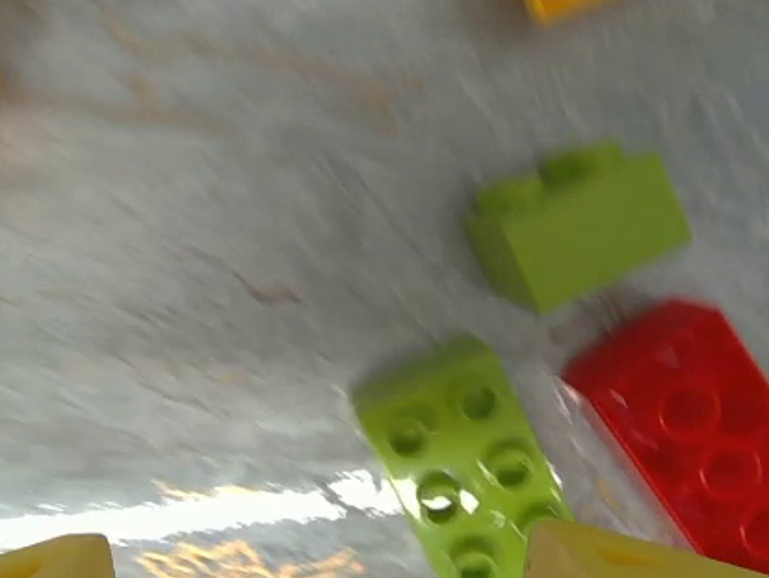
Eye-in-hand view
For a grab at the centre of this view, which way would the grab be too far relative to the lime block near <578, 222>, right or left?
left
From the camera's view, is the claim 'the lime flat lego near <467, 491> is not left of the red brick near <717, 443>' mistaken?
yes
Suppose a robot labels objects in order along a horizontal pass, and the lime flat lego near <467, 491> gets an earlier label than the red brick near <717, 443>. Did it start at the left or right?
left
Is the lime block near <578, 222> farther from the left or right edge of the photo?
left
